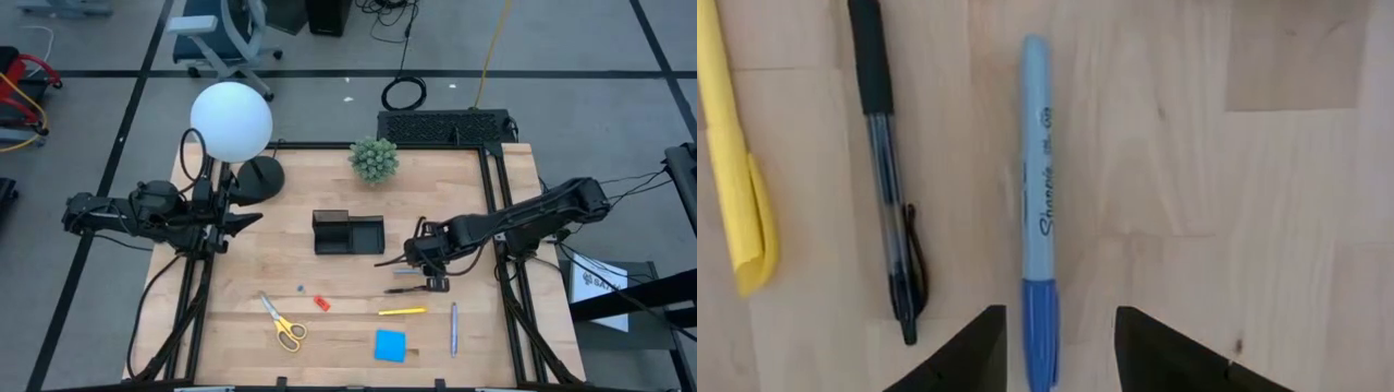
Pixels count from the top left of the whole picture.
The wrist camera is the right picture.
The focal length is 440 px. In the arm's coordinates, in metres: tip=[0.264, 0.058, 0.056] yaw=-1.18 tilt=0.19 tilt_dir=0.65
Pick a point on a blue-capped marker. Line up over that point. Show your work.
Blue-capped marker: pixel (1038, 278)
Going straight down, the gripper lands at: (1052, 270)
Gap right in the picture ≈ -0.005 m
Gap up in the picture ≈ -0.003 m
Picture right, in the arm's axes = (cos(yaw), sin(yaw)) = (cos(-1.18), sin(-1.18)) = (0.381, -0.925)
Picture up, in the arm's axes = (-sin(yaw), cos(yaw)) = (0.925, 0.381)
Move = gap right * picture right + gap up * picture up = -0.005 * (0.381, -0.925) + (-0.003) * (0.925, 0.381) = (-0.005, 0.003) m
New position = tip + move = (0.264, 0.058) + (-0.005, 0.003) = (0.259, 0.061) m
Distance to move = sqrt((-0.005)^2 + 0.003^2) = 0.006 m
Lined up already (within 0.02 m)? 0.006 < 0.02, so yes
